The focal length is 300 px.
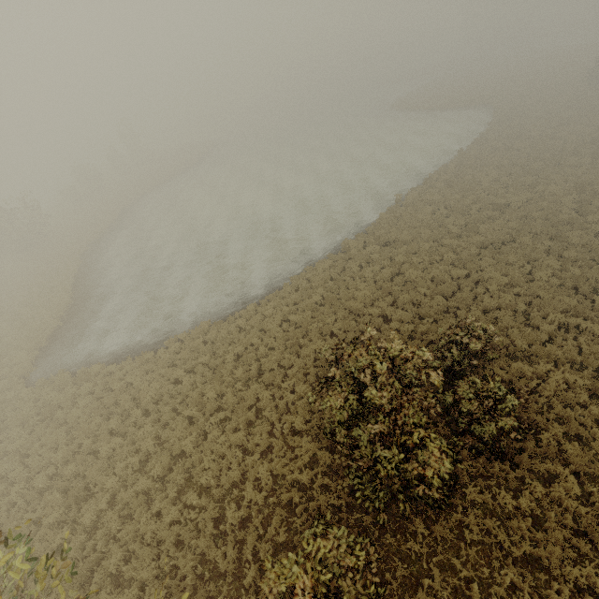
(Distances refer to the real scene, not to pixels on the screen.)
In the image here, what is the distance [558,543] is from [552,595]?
1.13 metres

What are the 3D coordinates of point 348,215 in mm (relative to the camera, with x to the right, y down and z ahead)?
(4099, -6988, 24984)

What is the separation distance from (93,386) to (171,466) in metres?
7.42

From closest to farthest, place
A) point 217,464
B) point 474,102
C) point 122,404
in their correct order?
point 217,464 < point 122,404 < point 474,102

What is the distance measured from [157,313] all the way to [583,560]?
21.6 m

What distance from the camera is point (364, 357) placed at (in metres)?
8.02

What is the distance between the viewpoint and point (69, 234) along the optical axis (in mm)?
34750

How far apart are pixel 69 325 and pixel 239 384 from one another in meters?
15.5

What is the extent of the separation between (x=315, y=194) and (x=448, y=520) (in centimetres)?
2780

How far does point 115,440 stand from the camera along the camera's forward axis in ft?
41.0

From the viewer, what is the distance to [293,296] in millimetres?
17375

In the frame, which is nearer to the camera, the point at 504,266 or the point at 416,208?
the point at 504,266

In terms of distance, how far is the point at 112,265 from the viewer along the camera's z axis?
2722 centimetres

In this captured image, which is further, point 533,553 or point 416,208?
point 416,208

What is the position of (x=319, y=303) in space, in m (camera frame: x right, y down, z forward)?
(1.14, 0.24, 16.92)

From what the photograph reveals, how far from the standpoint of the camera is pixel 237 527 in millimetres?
9461

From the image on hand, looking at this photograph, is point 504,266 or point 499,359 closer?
point 499,359

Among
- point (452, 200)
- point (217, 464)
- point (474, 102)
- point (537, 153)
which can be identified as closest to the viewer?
point (217, 464)

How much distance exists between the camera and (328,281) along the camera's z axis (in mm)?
17641

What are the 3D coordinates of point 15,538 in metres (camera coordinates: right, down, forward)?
(-4.36, 3.67, 4.60)
